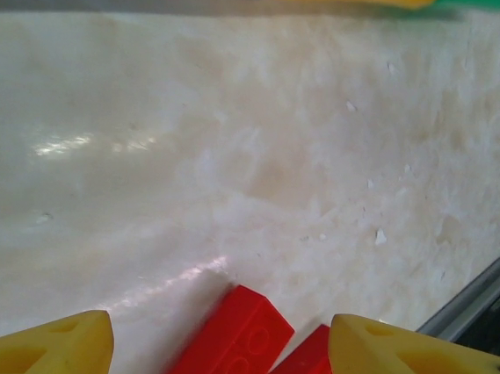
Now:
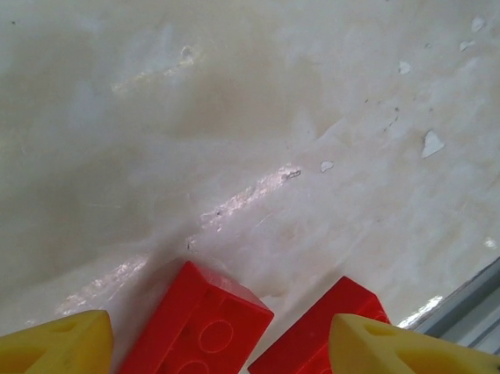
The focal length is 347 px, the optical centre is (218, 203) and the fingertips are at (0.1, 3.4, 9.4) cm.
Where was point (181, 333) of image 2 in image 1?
[240, 332]
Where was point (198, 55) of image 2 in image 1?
[268, 148]
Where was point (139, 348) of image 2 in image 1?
[193, 349]
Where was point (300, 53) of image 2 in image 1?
[319, 161]
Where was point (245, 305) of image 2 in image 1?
[281, 319]
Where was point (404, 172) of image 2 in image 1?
[364, 253]
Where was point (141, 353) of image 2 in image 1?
[197, 351]
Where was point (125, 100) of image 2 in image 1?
[226, 165]
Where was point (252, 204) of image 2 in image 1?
[279, 253]
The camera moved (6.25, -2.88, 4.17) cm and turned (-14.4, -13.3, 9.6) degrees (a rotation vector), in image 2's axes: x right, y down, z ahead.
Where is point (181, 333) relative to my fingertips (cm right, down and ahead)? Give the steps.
Match in image 1: (240, 332)
Lens distortion: small
Without the rotation = (240, 332) rotated by (14.4, 13.3, -9.6) degrees = (334, 231)
Shift in x = 334 - 181 = 153 px
Pixels from centre = 334 - 218 = 116 px
Depth = (focal length * move right - pixels from centre * move ahead) / shift = (347 * 6.25 - 116 * 4.17) / 153 = (2168.75 - 483.72) / 153 = 1685.03 / 153 = 11.0 cm
Right of the camera = (x - centre x) * depth / focal length = (181 - 218) * 11.0 / 347 = -1.2 cm
Down from the camera = (y - centre y) * depth / focal length = (333 - 203) * 11.0 / 347 = 4.1 cm
From the fingertips = (right, down, depth) - fingertips = (-1.2, 4.1, 11.0) - (0.1, 3.4, 9.4) = (-1.3, 0.7, 1.6) cm
Between the fingers? maybe
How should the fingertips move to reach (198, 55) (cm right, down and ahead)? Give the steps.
Match in image 1: (268, 148)
Lens distortion: small
Without the rotation = (268, 148) rotated by (14.4, 13.3, -9.6) degrees = (343, 30)
Shift in x = 343 - 198 = 145 px
Pixels from centre = 343 - 218 = 125 px
Depth = (focal length * move right - pixels from centre * move ahead) / shift = (347 * 6.25 - 125 * 4.17) / 145 = (2168.75 - 521.25) / 145 = 1647.5 / 145 = 11.4 cm
Right of the camera = (x - centre x) * depth / focal length = (198 - 218) * 11.4 / 347 = -0.7 cm
Down from the camera = (y - centre y) * depth / focal length = (55 - 203) * 11.4 / 347 = -4.9 cm
From the fingertips = (right, down, depth) - fingertips = (-0.7, -4.9, 11.4) - (0.1, 3.4, 9.4) = (-0.8, -8.3, 2.0) cm
Between the fingers? no
